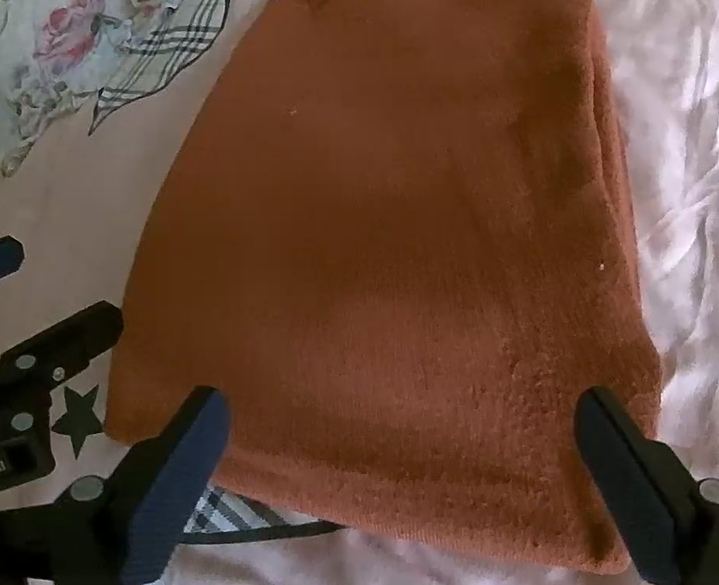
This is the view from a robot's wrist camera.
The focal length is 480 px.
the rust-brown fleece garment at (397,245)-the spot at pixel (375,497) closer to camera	spot at pixel (375,497)
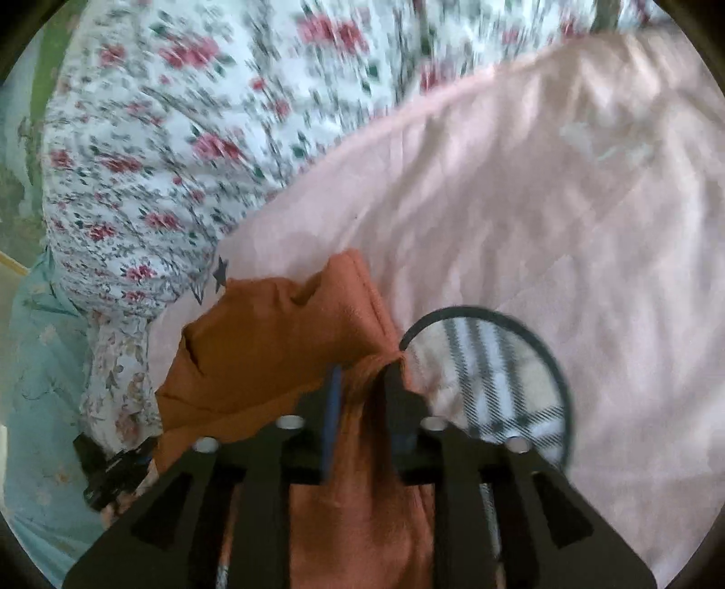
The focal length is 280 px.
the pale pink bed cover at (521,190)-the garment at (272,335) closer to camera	pale pink bed cover
